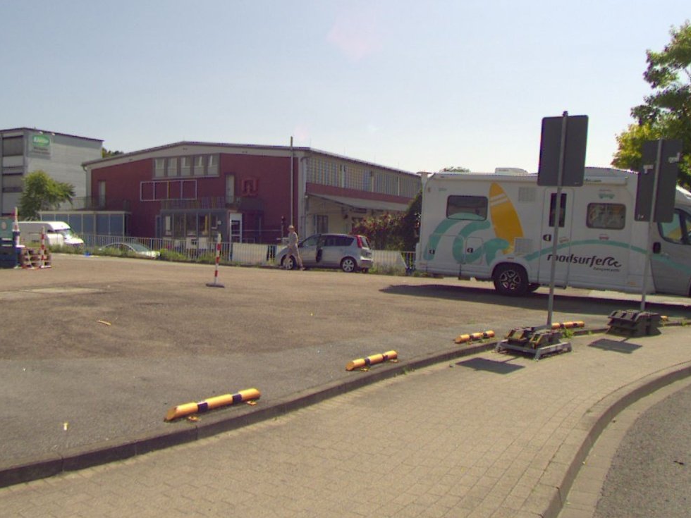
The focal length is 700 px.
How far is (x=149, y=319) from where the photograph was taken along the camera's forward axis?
8063 millimetres

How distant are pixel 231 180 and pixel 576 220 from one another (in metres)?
39.5

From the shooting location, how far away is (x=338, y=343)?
7941 millimetres

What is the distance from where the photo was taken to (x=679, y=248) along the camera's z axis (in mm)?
15073

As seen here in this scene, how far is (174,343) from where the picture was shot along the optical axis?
707 cm

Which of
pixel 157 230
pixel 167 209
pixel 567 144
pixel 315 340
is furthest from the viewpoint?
pixel 157 230

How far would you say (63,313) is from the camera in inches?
307

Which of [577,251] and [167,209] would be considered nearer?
[577,251]

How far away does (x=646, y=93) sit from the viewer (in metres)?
41.3

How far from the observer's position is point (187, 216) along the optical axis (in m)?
51.8

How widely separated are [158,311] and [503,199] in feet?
32.3

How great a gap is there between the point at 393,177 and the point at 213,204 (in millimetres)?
20040

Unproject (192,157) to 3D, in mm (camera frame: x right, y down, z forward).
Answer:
(-12001, -7660, 53689)

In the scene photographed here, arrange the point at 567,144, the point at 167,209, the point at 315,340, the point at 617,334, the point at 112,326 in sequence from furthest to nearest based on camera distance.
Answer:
the point at 167,209 → the point at 617,334 → the point at 567,144 → the point at 315,340 → the point at 112,326

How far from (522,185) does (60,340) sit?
11.8 meters

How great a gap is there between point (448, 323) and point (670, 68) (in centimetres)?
3633

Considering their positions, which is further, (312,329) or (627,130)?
(627,130)

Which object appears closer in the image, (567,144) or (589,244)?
(567,144)

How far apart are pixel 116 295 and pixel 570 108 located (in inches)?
260

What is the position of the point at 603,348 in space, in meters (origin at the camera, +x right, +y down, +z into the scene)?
(3.36, 1.13, 10.00)

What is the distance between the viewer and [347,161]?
56.4 meters

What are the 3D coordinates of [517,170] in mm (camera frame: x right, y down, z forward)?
(3759, -1907, 16291)

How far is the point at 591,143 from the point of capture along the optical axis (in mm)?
9502
